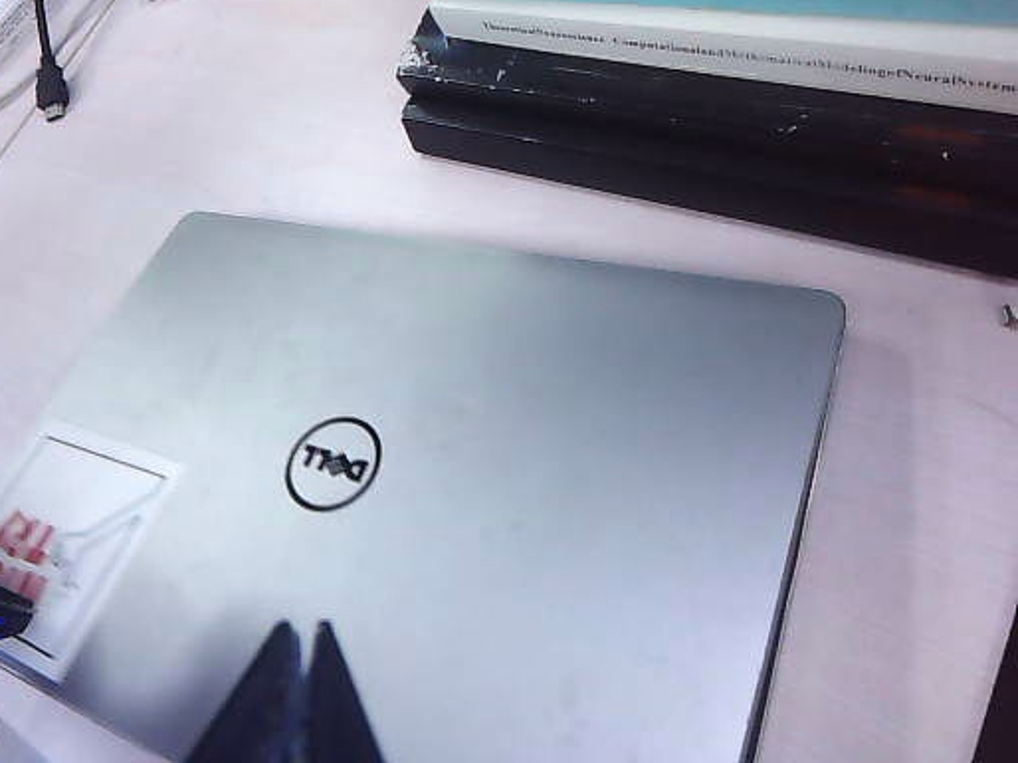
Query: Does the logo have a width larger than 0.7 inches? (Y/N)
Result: Y.
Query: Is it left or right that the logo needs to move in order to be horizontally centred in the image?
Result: Right.
